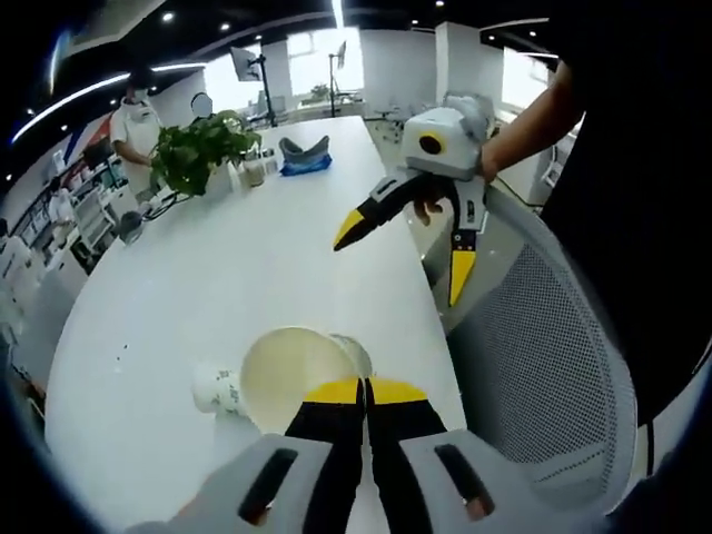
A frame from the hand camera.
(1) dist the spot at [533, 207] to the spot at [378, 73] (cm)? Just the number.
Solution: 416.7
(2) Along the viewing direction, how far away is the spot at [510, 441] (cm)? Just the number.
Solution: 17.7
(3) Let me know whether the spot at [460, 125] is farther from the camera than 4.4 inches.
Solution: yes
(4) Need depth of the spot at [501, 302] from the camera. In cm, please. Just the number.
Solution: 27.4
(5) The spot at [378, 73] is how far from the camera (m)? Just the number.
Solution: 3.785
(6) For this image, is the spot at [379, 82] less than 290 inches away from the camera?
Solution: yes
